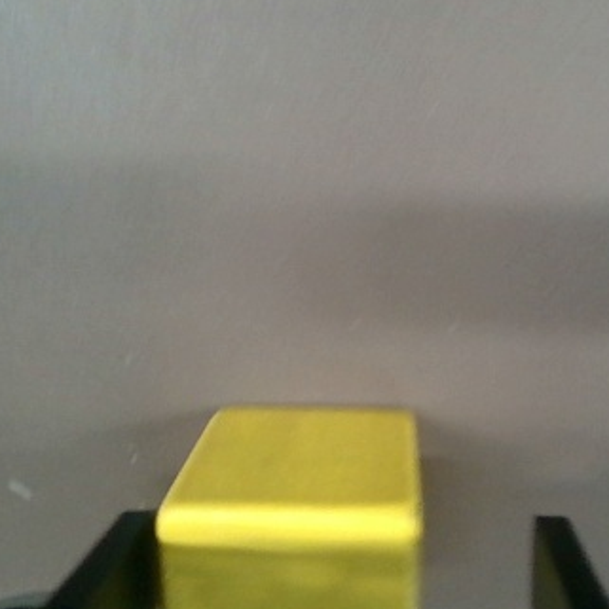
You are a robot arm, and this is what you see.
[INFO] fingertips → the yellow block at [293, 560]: 3 centimeters.
